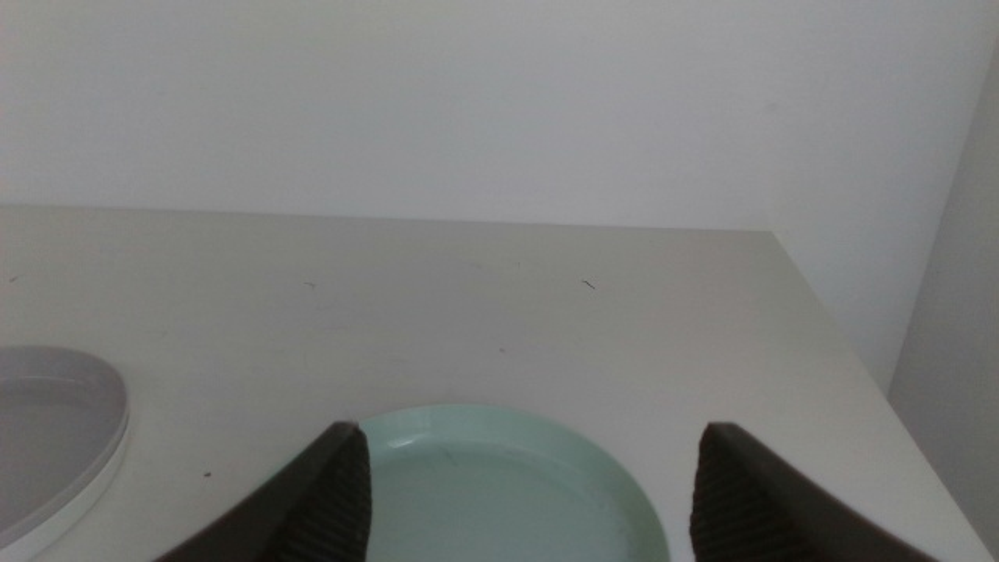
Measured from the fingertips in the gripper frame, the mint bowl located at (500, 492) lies 0 in left, 5 in down and 7 in forward.
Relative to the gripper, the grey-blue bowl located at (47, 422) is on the left.
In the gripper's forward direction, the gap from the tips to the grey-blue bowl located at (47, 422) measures 9 in.
